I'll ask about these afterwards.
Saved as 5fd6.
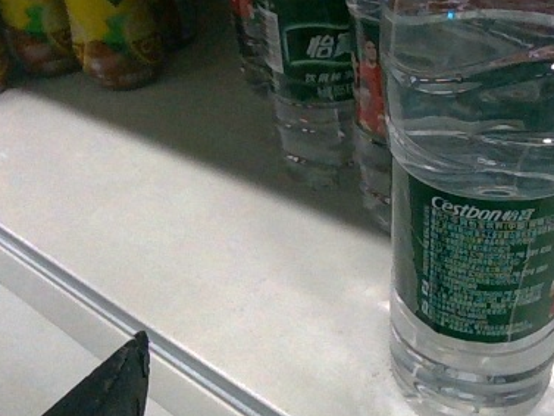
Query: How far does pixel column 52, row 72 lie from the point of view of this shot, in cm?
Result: 51.0
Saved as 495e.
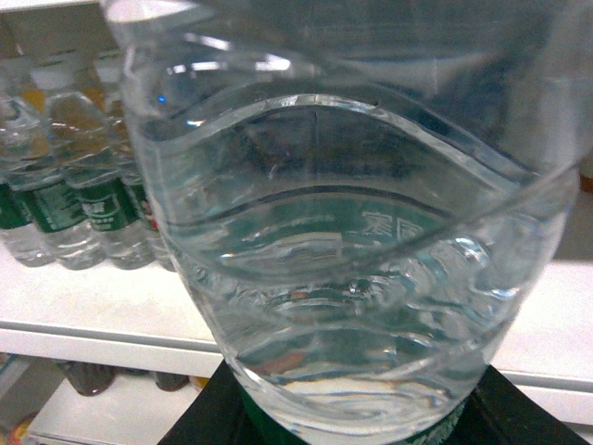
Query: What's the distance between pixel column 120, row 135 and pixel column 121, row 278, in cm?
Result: 17.6
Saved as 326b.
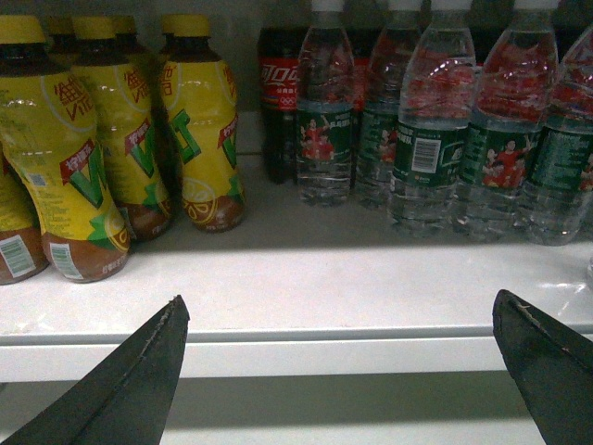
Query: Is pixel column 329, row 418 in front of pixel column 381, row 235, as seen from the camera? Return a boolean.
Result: False
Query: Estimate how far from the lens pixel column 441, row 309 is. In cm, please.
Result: 30.1
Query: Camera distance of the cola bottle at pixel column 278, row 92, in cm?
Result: 44.0
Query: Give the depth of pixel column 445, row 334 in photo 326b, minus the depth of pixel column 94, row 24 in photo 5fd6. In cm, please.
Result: -15.6
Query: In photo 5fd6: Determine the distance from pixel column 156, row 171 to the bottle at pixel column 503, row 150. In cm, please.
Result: 28.5
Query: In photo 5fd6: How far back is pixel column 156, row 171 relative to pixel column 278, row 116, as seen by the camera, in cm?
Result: 5.6
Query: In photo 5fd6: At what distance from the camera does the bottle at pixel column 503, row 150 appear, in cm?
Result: 13.4
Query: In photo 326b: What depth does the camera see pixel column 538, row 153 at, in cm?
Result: 34.7
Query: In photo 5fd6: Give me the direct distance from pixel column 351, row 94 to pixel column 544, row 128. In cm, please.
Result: 17.6
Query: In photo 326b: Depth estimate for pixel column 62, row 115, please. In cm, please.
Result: 25.8
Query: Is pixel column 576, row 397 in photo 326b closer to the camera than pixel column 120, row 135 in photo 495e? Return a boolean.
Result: True
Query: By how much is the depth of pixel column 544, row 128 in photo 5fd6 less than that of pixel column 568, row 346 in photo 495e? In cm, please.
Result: 17.7
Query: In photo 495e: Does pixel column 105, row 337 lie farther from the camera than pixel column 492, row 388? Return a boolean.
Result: True
